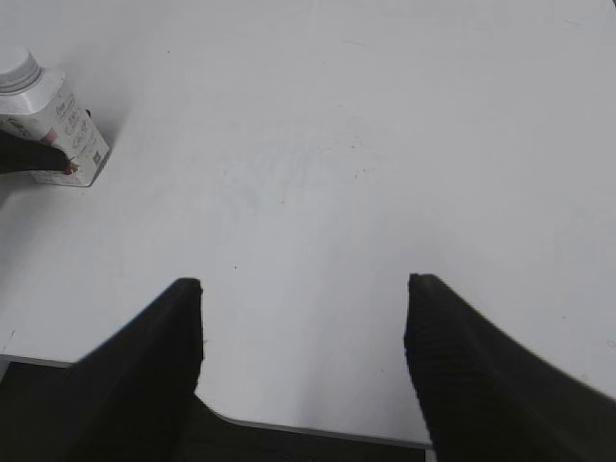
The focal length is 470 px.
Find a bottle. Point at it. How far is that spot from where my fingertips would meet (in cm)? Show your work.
Where the fingertips would meet: at (305, 312), depth: about 12.1 cm
Bottle: at (54, 124), depth: about 39.5 cm
Forward = object depth - fingertip depth = 39.5 - 12.1 = 27.4 cm
Right of the fingertips: about -21.1 cm
Down from the fingertips: about -9.9 cm
Total distance = sqrt(forward^2 + right^2 + down^2) = sqrt(27.4^2 + (-21.1)^2 + (-9.9)^2) = 36.0 cm
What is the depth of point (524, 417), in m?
0.064
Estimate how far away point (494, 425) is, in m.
0.072
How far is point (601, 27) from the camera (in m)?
0.559
